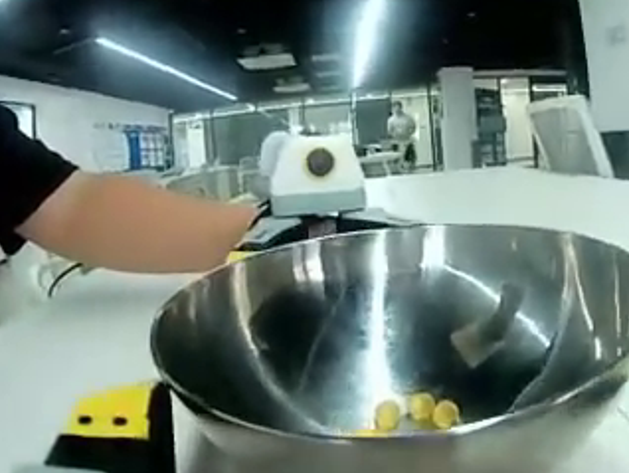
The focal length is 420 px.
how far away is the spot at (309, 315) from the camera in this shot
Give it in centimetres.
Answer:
21.6 centimetres from the camera.
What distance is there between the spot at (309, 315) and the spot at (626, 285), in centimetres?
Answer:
approx 15.2 centimetres
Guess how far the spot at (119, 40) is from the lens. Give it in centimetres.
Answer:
Around 453.5 centimetres.
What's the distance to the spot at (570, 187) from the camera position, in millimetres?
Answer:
909 millimetres.
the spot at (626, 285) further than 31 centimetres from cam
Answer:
no
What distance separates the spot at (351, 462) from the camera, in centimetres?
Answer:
About 7.4 centimetres.
